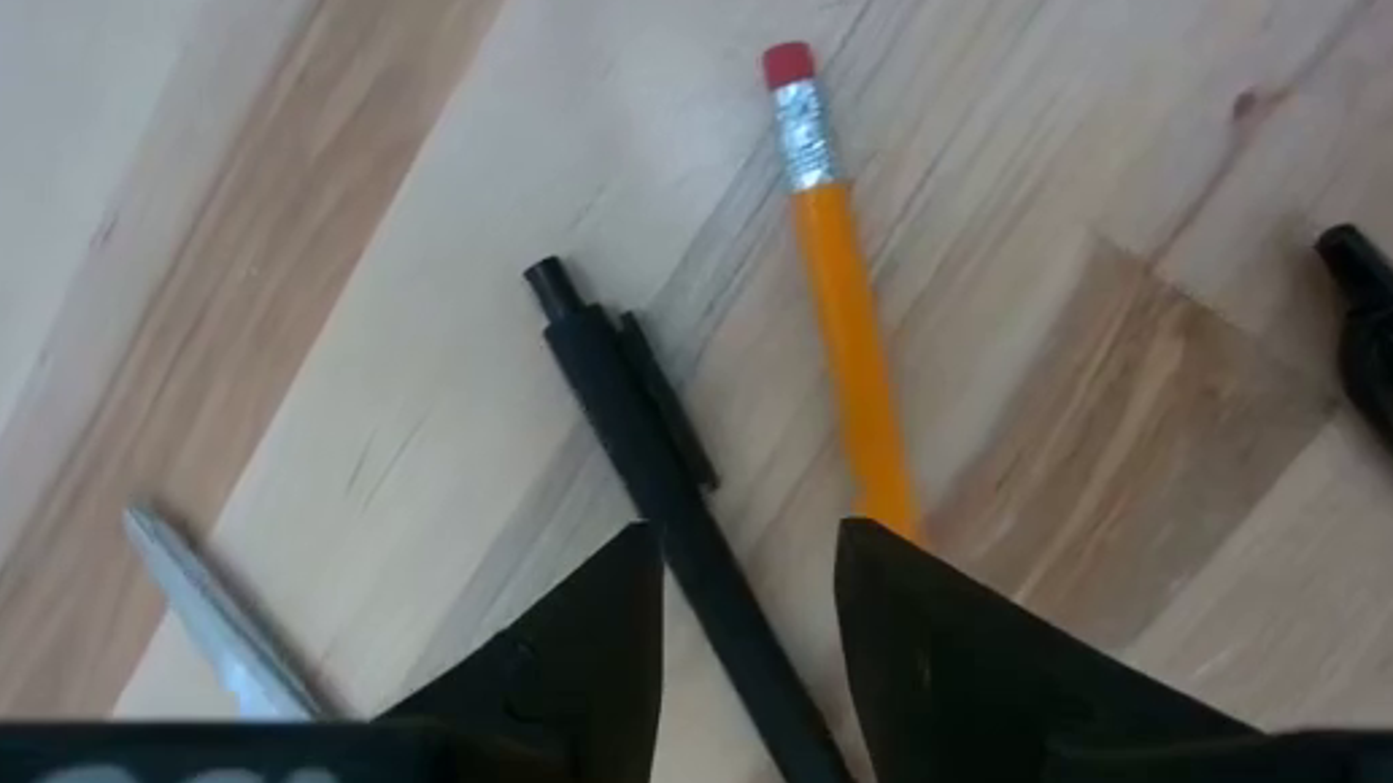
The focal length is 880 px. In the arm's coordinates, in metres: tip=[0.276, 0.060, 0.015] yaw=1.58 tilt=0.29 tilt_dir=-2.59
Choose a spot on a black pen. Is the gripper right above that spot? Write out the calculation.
Black pen: pixel (622, 395)
Going straight down, the gripper lands at: (768, 521)
Gap right in the image ≈ -0.022 m
Gap up in the image ≈ 0.019 m
Image right, in the arm's axes = (cos(yaw), sin(yaw)) = (cos(1.58), sin(1.58)) = (-0.009, 1.000)
Image up, in the arm's axes = (-sin(yaw), cos(yaw)) = (-1.000, -0.009)
Move = gap right × image right + gap up × image up = -0.022 × (-0.009, 1.000) + 0.019 × (-1.000, -0.009) = (-0.019, -0.022) m
Target = tip + move = (0.276, 0.060) + (-0.019, -0.022) = (0.257, 0.038) m
Length of the move = √((-0.019)² + (-0.022)²) = 0.029 m
Lined up (within 0.02 m)? 0.029 ≥ 0.02, so no
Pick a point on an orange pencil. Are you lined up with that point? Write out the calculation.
Orange pencil: pixel (835, 319)
Going straight down, the gripper lands at: (768, 521)
Gap right in the image ≈ 0.009 m
Gap up in the image ≈ 0.030 m
Image right, in the arm's axes = (cos(yaw), sin(yaw)) = (cos(1.58), sin(1.58)) = (-0.009, 1.000)
Image up, in the arm's axes = (-sin(yaw), cos(yaw)) = (-1.000, -0.009)
Move = gap right × image right + gap up × image up = 0.009 × (-0.009, 1.000) + 0.030 × (-1.000, -0.009) = (-0.030, 0.009) m
Target = tip + move = (0.276, 0.060) + (-0.030, 0.009) = (0.246, 0.069) m
Length of the move = √((-0.030)² + 0.009²) = 0.031 m
Lined up (within 0.02 m)? 0.031 ≥ 0.02, so no
